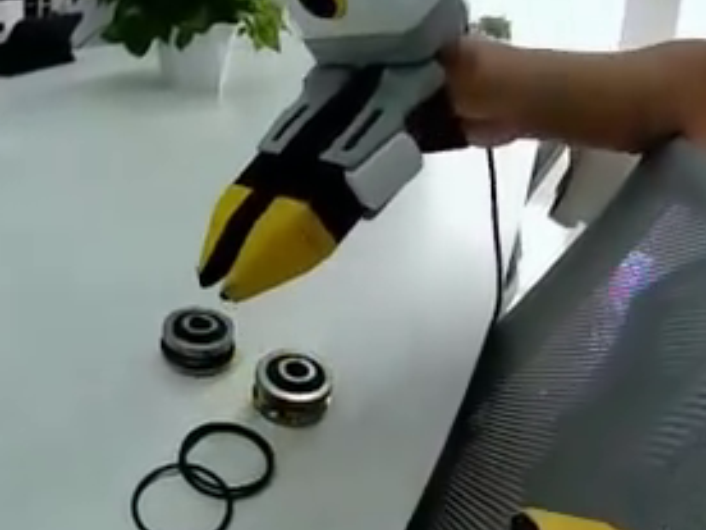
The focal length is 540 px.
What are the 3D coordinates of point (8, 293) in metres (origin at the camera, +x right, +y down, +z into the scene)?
(-0.227, 0.019, 0.308)

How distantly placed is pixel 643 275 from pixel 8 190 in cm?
52.5

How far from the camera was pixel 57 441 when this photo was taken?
22.0 centimetres

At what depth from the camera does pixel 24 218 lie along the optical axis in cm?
40.0

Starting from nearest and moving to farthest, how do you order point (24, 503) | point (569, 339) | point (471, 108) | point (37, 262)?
point (24, 503), point (471, 108), point (569, 339), point (37, 262)

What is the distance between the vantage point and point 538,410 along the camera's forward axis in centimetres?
27.9

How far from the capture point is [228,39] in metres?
0.885

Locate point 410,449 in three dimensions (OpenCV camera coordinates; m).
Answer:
(0.033, 0.095, 0.273)

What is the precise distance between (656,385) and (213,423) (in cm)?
21.3

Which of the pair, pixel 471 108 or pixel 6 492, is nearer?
pixel 6 492

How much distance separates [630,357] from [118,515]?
0.820 ft

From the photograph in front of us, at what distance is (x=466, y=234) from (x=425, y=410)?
0.270m

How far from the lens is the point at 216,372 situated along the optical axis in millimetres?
292

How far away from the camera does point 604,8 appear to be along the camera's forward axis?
15.416 ft

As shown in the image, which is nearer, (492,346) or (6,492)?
(6,492)

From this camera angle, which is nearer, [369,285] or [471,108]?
[471,108]

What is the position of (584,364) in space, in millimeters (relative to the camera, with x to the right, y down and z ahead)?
(130, 53, 277)

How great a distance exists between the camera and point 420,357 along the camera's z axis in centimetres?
34.5

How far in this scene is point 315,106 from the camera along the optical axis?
25.7 cm

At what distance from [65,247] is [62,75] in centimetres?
76.4

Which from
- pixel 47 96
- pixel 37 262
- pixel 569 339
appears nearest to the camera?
pixel 569 339

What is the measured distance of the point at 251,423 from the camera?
0.264m

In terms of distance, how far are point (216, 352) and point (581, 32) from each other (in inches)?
226.62
